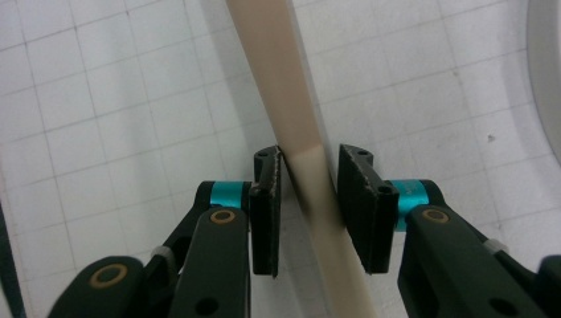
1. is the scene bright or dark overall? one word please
bright
2. Estimate how far from the lens the spot at <102, 31> is. Tell me briefly.
Maybe 5 inches.
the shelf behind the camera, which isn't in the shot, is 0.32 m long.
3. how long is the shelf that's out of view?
the shelf is 0.32 m long.
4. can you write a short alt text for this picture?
two black gripper fingers on either side of a long beige stick over a white surface with grid lines.
5. From this vantage point, how far off is the pale handle at <295, 100>? Tell me briefly.
Approximately 4 inches.
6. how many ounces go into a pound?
there are 16 ounces in a pound.
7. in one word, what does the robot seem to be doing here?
grasping
